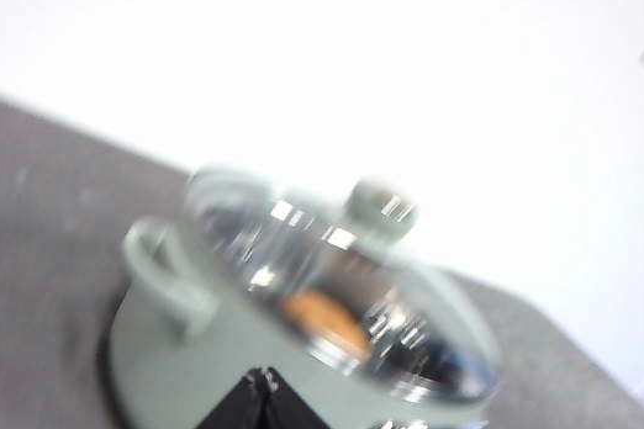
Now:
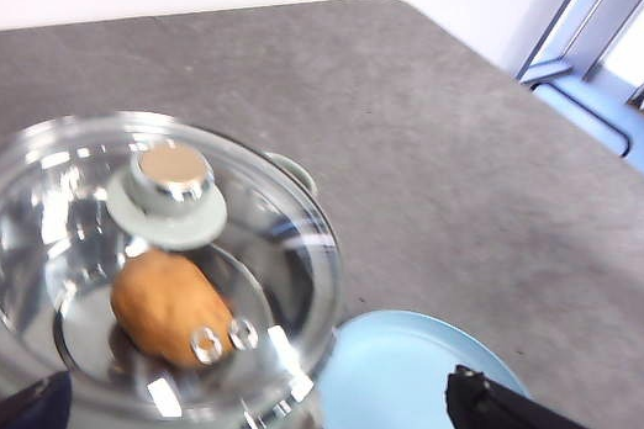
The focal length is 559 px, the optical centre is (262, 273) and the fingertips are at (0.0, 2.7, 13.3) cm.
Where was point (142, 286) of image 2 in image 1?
[308, 305]
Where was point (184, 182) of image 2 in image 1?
[398, 199]
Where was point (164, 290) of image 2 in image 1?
[325, 315]
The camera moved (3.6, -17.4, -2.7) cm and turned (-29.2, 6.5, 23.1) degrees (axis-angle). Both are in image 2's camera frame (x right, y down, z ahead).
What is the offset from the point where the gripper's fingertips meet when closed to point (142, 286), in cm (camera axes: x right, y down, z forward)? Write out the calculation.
Match in image 1: (308, 305)
Lens distortion: small
Without the rotation = (308, 305) rotated by (29.2, -6.5, -23.1) degrees = (194, 0)
Disparity in y = 0 − 286 = -286 px
Pixels from centre = 0 − 273 = -273 px
Depth = (focal length × move down − pixels from centre × move ahead) ÷ disparity = (559 × (-17.4) − (-273) × (-2.7)) ÷ (-286) = (-9726.6 − 737.1) ÷ (-286) = -10463.7 ÷ (-286) = 36.6 cm
Right of the camera = (x − centre x) × depth ÷ focal length = (142 − 262) × 36.6 ÷ 559 = -7.9 cm
Down from the camera = (y − centre y) × depth ÷ focal length = (286 − 273) × 36.6 ÷ 559 = 0.9 cm
From the fingertips = (right, down, depth) − fingertips = (-7.9, 0.9, 36.6) − (0.0, 2.7, 13.3) = (-7.9, -1.8, 23.3) cm
Between the fingers? no
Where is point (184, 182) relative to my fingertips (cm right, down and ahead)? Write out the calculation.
Match in image 1: (398, 199)
Lens distortion: small
Without the rotation = (398, 199) rotated by (29.2, -6.5, -23.1) degrees = (243, -182)
Disparity in y = -182 − 182 = -364 px
Pixels from centre = -182 − 273 = -455 px
Depth = (focal length × move down − pixels from centre × move ahead) ÷ disparity = (559 × (-17.4) − (-455) × (-2.7)) ÷ (-364) = (-9726.6 − 1228.5) ÷ (-364) = -10955.1 ÷ (-364) = 30.1 cm
Right of the camera = (x − centre x) × depth ÷ focal length = (184 − 262) × 30.1 ÷ 559 = -4.2 cm
Down from the camera = (y − centre y) × depth ÷ focal length = (182 − 273) × 30.1 ÷ 559 = -4.9 cm
From the fingertips = (right, down, depth) − fingertips = (-4.2, -4.9, 30.1) − (0.0, 2.7, 13.3) = (-4.2, -7.6, 16.8) cm
Between the fingers? no
